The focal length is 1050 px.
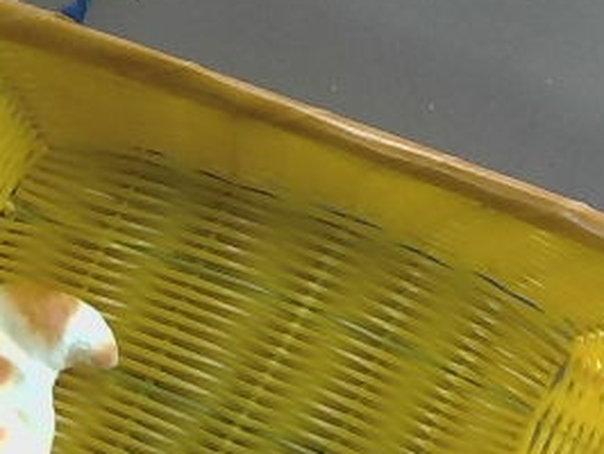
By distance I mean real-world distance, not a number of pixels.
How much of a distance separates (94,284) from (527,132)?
174 millimetres

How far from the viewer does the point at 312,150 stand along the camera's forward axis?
34.3 centimetres

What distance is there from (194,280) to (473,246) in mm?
104

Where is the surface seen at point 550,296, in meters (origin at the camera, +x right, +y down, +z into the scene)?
(0.090, 0.025, 0.382)

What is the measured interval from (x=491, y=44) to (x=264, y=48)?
0.286 feet

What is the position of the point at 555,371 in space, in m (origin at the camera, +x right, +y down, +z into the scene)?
(0.095, 0.054, 0.394)

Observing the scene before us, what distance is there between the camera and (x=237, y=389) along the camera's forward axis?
393 millimetres

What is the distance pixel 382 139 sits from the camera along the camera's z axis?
33.3 cm

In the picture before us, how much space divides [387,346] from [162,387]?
8.5 centimetres

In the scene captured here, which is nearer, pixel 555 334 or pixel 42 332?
pixel 42 332

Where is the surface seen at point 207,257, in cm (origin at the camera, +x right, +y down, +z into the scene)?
(-3.5, 1.1, 39.2)

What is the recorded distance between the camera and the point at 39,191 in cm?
39.2

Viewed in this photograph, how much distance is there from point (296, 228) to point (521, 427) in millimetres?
113

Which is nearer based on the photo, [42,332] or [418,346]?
[42,332]

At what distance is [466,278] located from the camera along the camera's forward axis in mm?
393

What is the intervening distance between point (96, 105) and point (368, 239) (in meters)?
0.111

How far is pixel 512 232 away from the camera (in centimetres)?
35.3

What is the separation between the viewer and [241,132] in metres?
0.347

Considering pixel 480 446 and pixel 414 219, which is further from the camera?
pixel 480 446

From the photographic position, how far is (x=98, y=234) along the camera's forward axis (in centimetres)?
39.2

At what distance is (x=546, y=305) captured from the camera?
388 millimetres
